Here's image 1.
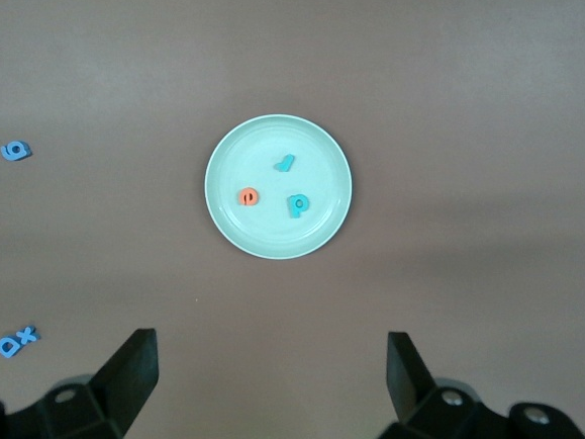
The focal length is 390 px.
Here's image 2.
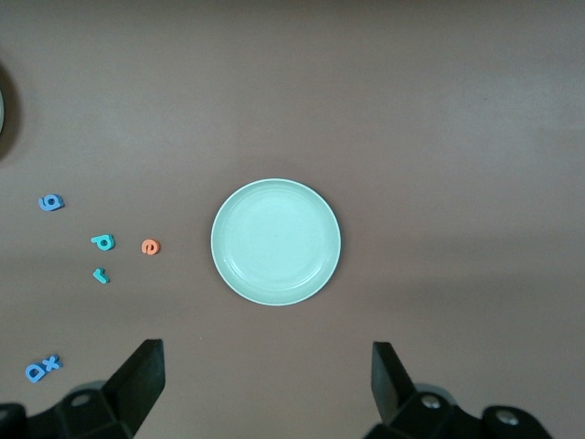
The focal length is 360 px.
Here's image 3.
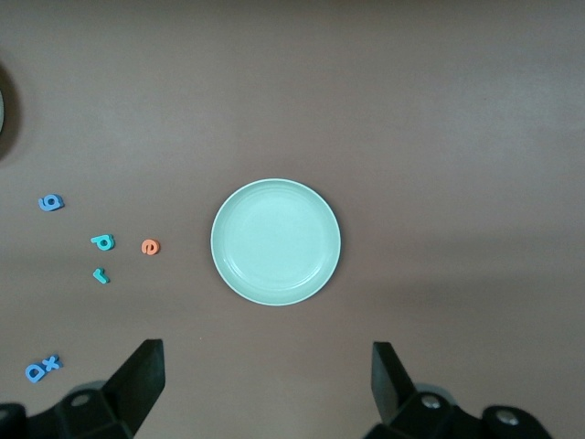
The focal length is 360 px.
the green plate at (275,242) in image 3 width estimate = 20.1 cm
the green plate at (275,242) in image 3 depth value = 56.2 cm
